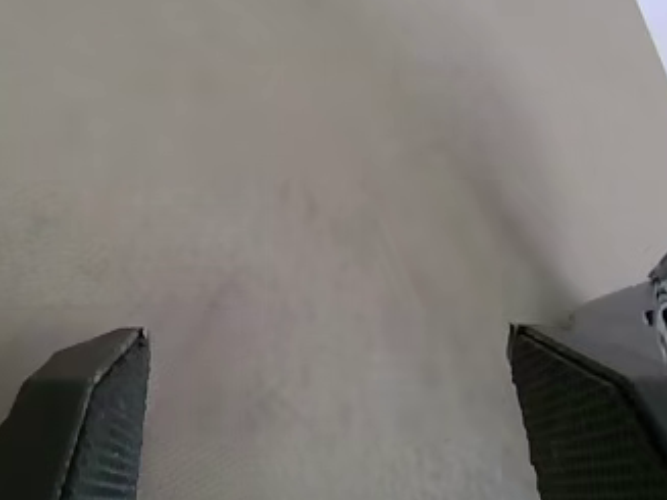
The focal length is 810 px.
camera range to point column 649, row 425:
7 centimeters.
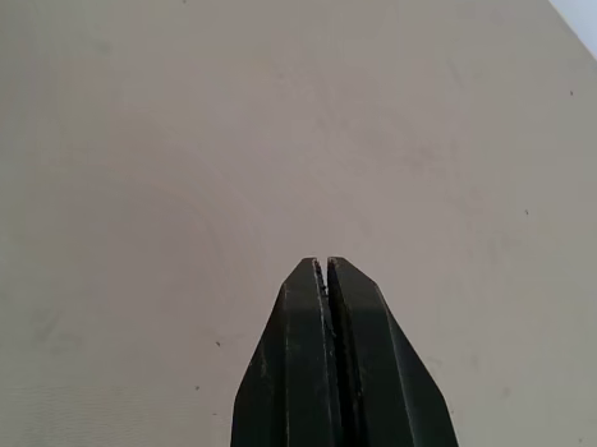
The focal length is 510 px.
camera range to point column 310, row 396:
7 centimeters.
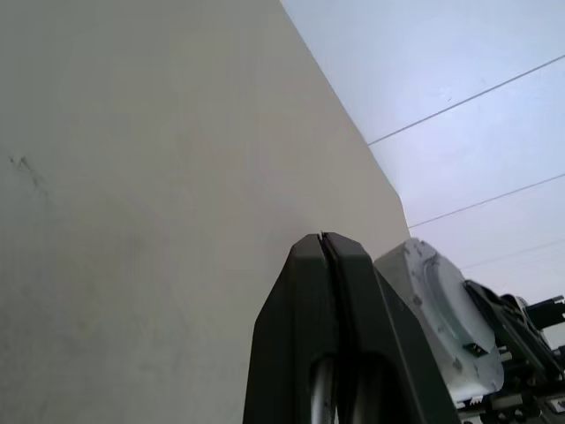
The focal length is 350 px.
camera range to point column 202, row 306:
16 centimeters.
